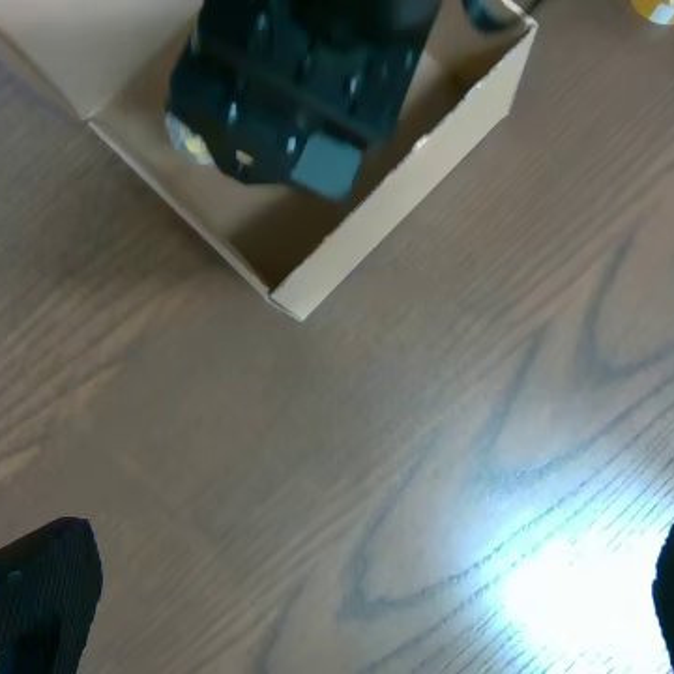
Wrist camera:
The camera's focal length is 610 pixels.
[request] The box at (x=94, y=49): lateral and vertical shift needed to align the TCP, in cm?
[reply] left 14.4 cm and up 6.9 cm
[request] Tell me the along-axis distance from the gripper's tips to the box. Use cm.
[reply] about 27.7 cm
